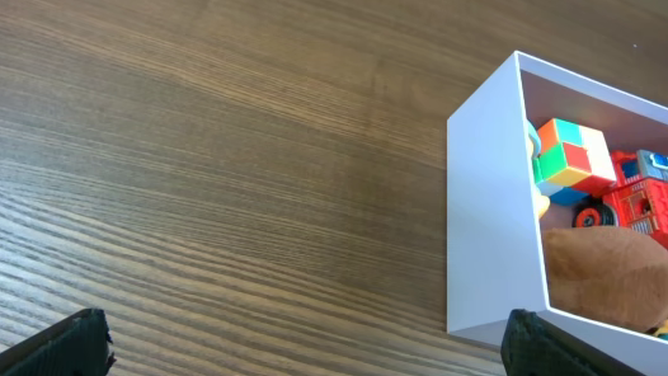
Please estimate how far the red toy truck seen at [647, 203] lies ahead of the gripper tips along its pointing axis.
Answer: Something like 20.9 centimeters.
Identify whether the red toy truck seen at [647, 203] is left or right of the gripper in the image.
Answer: Right, I think.
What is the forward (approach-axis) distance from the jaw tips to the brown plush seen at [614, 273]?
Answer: I'd say 13.6 centimeters.
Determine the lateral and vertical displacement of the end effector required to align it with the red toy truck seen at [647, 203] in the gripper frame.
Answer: Move 26.4 centimeters right and 8.2 centimeters down.
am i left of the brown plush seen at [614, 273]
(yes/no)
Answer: Yes.
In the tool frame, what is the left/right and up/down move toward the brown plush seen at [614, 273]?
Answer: The gripper should go 19.3 centimeters right and 9.2 centimeters down.
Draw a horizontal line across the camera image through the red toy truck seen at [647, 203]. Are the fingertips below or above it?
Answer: The fingertips appear below the red toy truck seen at [647, 203] in the camera image.
